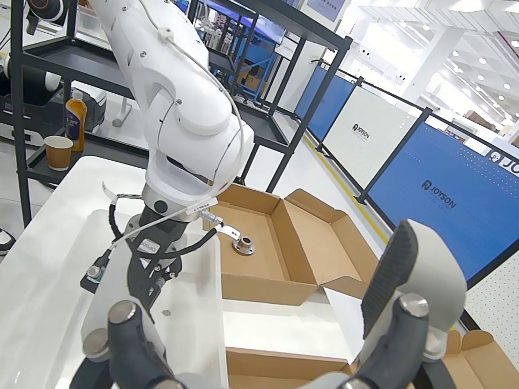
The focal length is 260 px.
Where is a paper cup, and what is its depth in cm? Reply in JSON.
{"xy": [59, 148], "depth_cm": 69.2}
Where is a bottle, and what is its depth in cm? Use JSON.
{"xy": [75, 109], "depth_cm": 73.6}
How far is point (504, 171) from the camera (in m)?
1.74
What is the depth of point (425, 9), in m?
4.21
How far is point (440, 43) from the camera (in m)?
4.38
